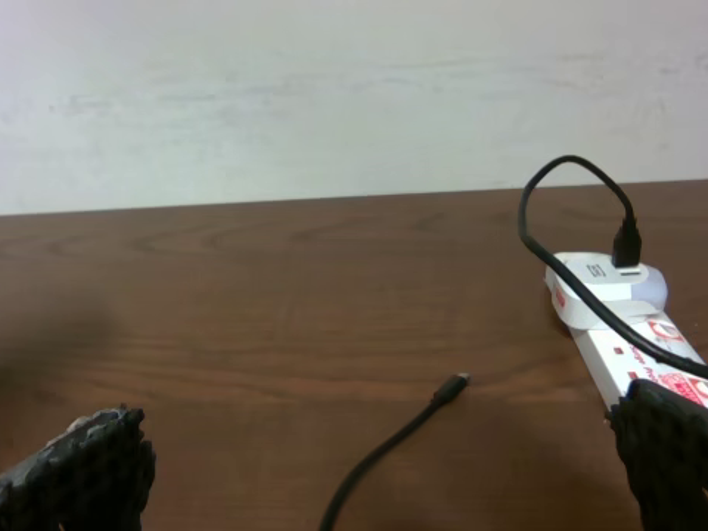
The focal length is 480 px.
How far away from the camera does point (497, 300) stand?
399 millimetres

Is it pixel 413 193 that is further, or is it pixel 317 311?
pixel 413 193

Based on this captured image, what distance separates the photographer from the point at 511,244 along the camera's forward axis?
18.75 inches

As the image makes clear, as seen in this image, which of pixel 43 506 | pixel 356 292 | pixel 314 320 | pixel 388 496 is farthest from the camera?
pixel 356 292

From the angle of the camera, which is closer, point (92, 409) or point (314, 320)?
point (92, 409)

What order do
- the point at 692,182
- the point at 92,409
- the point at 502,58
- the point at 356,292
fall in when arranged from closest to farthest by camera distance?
the point at 92,409 → the point at 356,292 → the point at 502,58 → the point at 692,182

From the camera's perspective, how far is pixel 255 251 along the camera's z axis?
51.1 cm

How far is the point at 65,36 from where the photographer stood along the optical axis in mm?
551

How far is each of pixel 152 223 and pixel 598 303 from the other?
512mm

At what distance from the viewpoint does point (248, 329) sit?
39.8cm

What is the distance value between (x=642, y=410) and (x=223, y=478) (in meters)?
0.252

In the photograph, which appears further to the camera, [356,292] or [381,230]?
[381,230]

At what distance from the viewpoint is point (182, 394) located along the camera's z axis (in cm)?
34.2

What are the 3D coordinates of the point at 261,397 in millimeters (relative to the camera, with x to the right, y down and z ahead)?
(-63, 91, 331)

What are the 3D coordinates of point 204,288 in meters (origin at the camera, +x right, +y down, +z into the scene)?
(-0.143, 0.022, 0.460)

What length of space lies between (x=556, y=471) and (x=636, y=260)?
15.2cm

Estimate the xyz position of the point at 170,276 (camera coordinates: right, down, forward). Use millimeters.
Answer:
(-185, 11, 485)

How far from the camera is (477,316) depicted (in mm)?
385

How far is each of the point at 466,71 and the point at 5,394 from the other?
1.729 ft

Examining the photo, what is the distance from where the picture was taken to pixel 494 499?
0.252m

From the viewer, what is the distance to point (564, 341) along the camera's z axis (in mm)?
349

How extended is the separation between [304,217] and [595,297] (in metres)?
0.350

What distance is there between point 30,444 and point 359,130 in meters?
0.440
